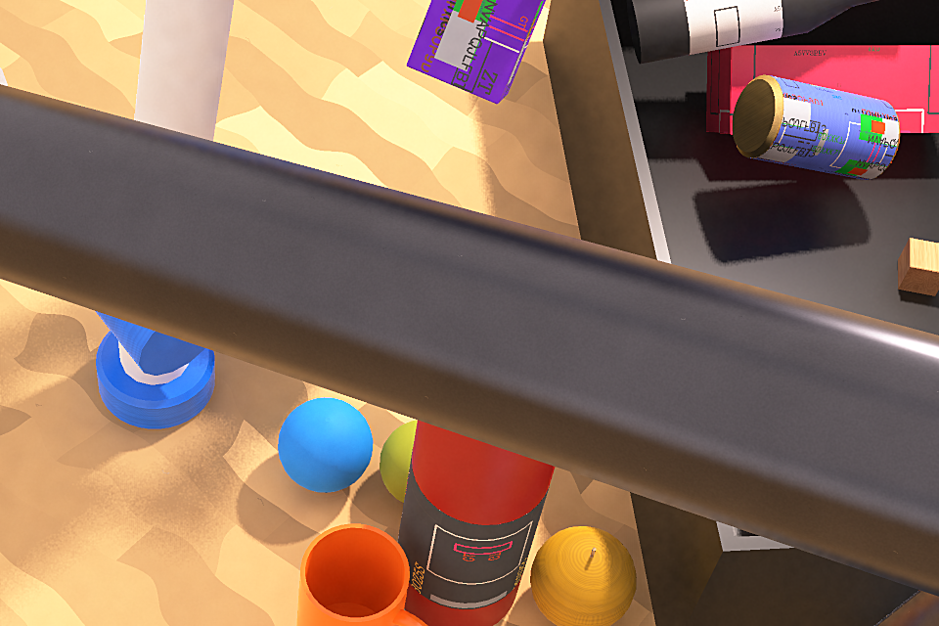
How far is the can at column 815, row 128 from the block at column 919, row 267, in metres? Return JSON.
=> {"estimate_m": 0.15}
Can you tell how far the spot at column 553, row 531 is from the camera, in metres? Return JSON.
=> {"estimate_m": 1.18}
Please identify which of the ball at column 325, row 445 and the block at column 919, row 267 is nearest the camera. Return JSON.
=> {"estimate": "ball"}
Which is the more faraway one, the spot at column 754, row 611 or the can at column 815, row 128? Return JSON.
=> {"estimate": "can at column 815, row 128"}
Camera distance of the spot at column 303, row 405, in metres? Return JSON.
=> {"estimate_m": 1.15}
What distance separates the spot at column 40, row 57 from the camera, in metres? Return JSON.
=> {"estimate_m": 1.39}
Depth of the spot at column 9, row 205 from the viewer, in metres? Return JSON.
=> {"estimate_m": 0.58}
